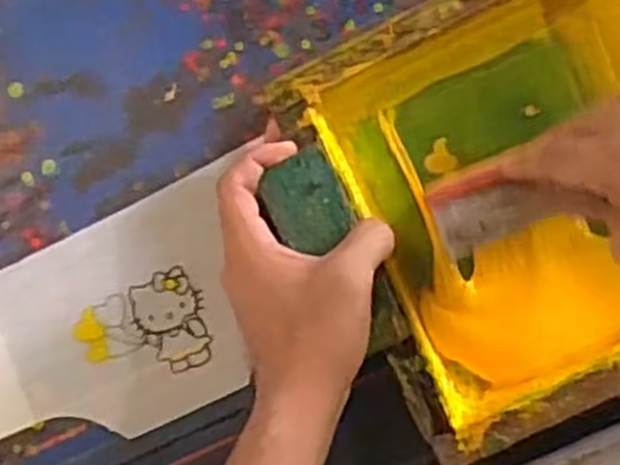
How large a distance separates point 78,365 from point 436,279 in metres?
0.236

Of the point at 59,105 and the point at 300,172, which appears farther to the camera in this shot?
the point at 59,105

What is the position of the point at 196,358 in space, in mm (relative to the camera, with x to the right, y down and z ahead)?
(-72, 81, 542)

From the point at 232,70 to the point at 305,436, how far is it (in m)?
0.246

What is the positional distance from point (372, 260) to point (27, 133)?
0.271 meters

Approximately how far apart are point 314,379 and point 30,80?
11.66 inches

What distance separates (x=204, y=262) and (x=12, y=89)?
0.177 metres

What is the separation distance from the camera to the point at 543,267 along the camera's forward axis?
1.660 feet

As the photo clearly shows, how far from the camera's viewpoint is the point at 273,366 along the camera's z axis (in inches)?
17.47

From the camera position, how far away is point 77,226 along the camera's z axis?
0.566 meters

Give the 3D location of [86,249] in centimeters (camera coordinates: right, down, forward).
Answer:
(-14.4, 1.2, 55.2)

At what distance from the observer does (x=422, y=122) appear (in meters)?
0.538

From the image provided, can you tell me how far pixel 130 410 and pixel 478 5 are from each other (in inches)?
12.95

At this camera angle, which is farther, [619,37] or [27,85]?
[27,85]

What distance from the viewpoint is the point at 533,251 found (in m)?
0.509

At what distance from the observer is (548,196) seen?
1.336ft

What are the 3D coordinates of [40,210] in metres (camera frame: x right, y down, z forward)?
(-0.179, -0.014, 0.571)

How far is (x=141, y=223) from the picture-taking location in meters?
0.551

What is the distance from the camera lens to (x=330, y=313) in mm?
431

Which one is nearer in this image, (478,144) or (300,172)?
(300,172)

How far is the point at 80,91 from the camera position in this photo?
56.6 cm
